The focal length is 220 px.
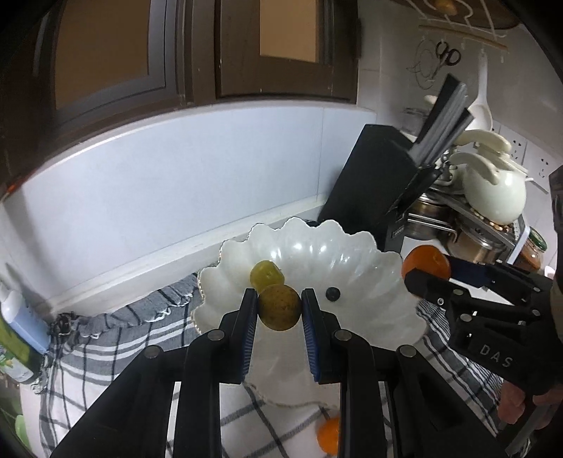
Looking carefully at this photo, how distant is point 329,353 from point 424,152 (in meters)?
0.27

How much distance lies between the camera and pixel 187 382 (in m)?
0.05

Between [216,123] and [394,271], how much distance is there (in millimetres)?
327

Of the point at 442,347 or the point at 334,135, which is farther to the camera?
the point at 334,135

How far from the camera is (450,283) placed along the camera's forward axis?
106mm

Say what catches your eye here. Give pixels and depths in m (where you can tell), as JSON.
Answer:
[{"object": "small dark berry", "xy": [333, 293], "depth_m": 0.297}, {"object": "white scalloped bowl", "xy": [369, 254], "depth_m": 0.316}, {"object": "green plum", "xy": [266, 274], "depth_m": 0.288}, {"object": "white teapot", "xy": [493, 197]}, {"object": "checked cloth", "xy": [116, 338], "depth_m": 0.233}, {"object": "brownish-yellow round fruit", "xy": [279, 307], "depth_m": 0.110}]

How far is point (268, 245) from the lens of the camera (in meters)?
0.34

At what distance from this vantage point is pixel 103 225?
230mm

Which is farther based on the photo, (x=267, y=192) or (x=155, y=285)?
(x=267, y=192)

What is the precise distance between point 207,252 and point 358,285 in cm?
24.7

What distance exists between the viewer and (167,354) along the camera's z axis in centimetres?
6.5

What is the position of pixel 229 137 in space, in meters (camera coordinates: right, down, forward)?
(-0.071, -0.146, 0.280)

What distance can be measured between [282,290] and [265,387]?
0.405 feet

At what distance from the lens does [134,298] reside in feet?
0.95

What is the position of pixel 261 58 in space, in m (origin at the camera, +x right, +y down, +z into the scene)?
(-0.031, -0.318, 0.282)

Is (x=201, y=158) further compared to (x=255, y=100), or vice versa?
(x=255, y=100)

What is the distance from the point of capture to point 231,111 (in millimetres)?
258

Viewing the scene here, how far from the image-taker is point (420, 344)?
0.23 metres
